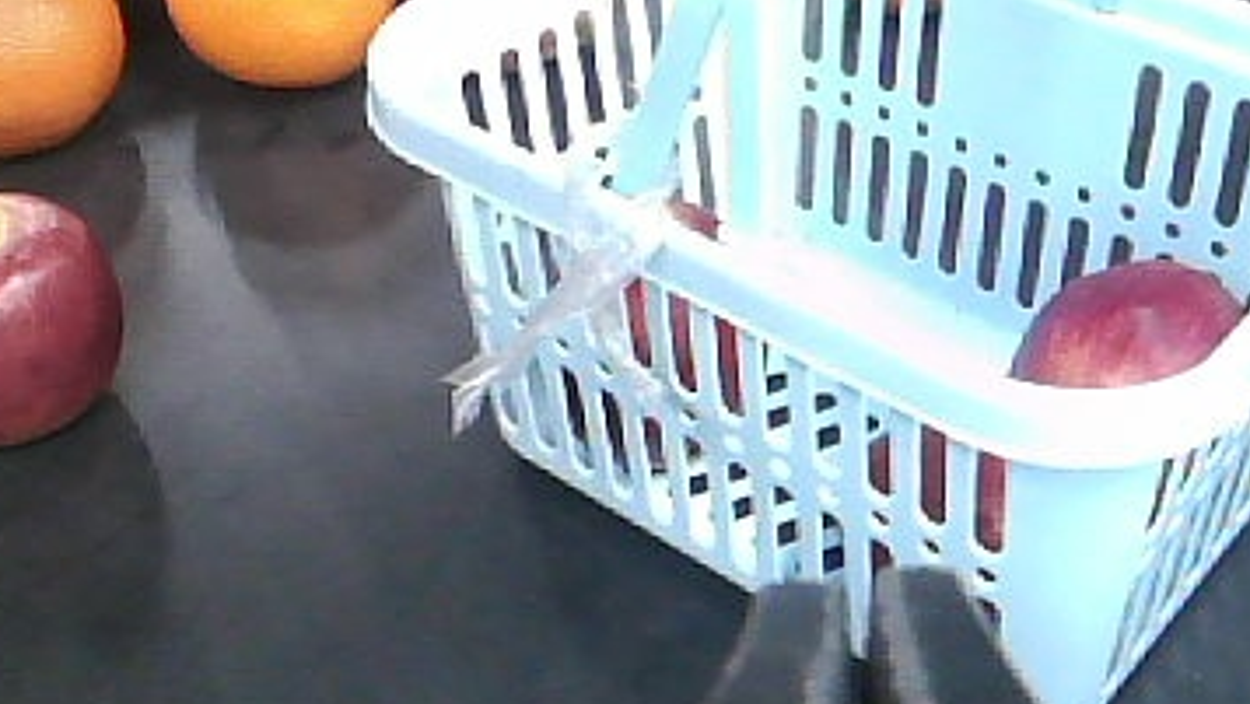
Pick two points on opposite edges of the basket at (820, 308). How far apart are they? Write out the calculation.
Actual size: about 25.4 cm
Edges: (574, 486), (1245, 3)
Apparent size = sqrt((1245 - 574)^2 + (486 - 3)^2) = 827 px
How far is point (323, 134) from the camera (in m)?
0.734
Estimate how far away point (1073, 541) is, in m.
0.416
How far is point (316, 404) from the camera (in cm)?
60.1
